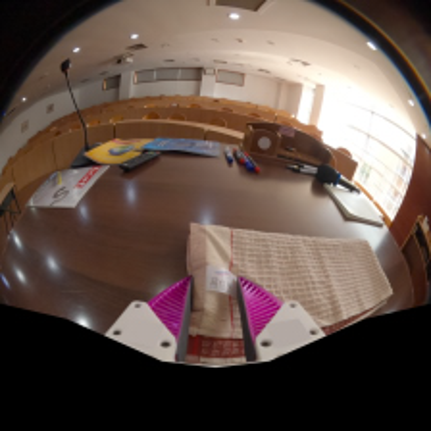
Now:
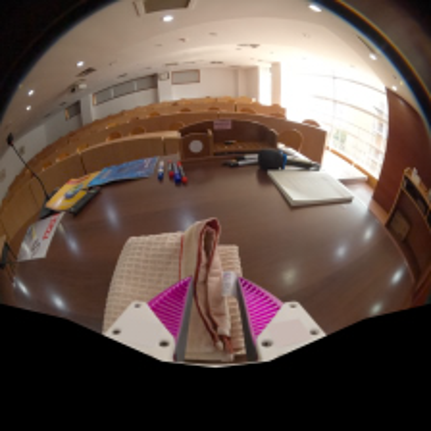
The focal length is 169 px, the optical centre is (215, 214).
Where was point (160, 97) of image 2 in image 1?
[201, 91]
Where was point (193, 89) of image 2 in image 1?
[235, 91]
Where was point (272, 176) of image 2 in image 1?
[329, 189]
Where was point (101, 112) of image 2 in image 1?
[139, 91]
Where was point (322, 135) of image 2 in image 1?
[353, 165]
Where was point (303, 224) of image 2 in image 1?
[356, 233]
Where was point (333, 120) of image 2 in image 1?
[363, 153]
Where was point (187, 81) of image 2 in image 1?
[231, 82]
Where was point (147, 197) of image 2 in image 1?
[220, 174]
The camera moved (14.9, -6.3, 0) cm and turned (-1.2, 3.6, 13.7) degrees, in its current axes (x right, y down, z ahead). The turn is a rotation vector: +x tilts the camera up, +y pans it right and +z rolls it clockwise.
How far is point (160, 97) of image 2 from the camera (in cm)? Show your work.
In image 1: (201, 91)
Lens distortion: too large to triangulate
Depth ≈ 496.3 cm
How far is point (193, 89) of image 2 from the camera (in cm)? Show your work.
In image 1: (235, 91)
Lens distortion: too large to triangulate
Depth ≈ 503.5 cm
